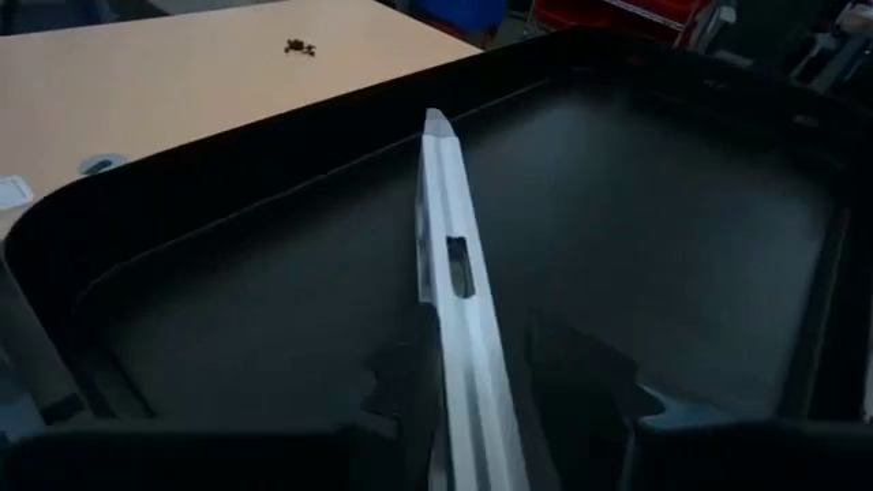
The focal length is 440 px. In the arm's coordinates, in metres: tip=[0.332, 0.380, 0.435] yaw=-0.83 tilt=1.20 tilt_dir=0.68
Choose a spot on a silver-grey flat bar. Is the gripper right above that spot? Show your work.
Silver-grey flat bar: pixel (448, 259)
Where the gripper would land: (480, 326)
Offset right in the image ≈ -0.008 m
Offset up in the image ≈ 0.018 m
Image right, in the arm's axes = (cos(yaw), sin(yaw)) = (cos(-0.83), sin(-0.83)) = (0.675, -0.738)
Image up, in the arm's axes = (-sin(yaw), cos(yaw)) = (0.738, 0.675)
Move = offset right × image right + offset up × image up = -0.008 × (0.675, -0.738) + 0.018 × (0.738, 0.675) = (0.008, 0.018) m
Target = tip + move = (0.332, 0.380) + (0.008, 0.018) = (0.340, 0.398) m
Length of the move = √(0.008² + 0.018²) = 0.01970 m
Lined up (within 0.02 m)? 0.01970 < 0.02, so yes
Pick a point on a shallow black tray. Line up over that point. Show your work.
Shallow black tray: pixel (709, 205)
Where the gripper would land: (480, 326)
Offset right in the image ≈ 0.142 m
Offset up in the image ≈ 0.124 m
Image right, in the arm's axes = (cos(yaw), sin(yaw)) = (cos(-0.83), sin(-0.83)) = (0.675, -0.738)
Image up, in the arm's axes = (-sin(yaw), cos(yaw)) = (0.738, 0.675)
Move = offset right × image right + offset up × image up = 0.142 × (0.675, -0.738) + 0.124 × (0.738, 0.675) = (0.187, -0.021) m
Target = tip + move = (0.332, 0.380) + (0.187, -0.021) = (0.519, 0.359) m
Length of the move = √(0.187² + (-0.021)²) = 0.188 m
Already lined up (within 0.02 m)? 0.188 ≥ 0.02, so no
